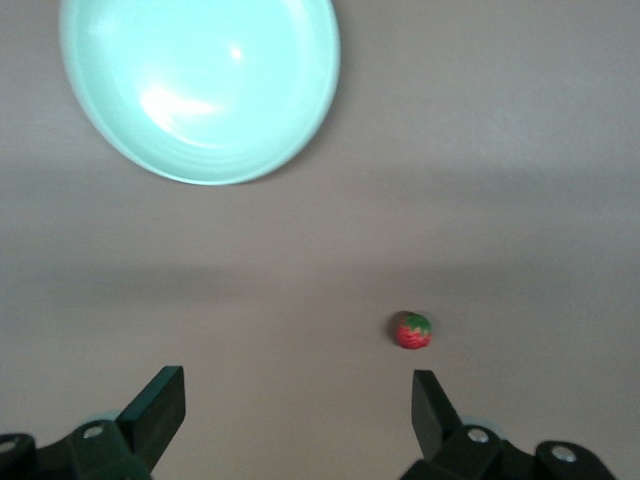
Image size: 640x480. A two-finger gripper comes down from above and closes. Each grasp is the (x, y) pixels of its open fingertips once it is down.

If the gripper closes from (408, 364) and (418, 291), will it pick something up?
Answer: Yes

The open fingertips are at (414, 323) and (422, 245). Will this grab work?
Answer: No

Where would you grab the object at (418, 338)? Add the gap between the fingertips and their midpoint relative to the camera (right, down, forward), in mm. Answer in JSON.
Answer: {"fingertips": [[386, 343], [436, 313]], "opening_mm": 55, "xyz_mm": [83, 80, 367]}

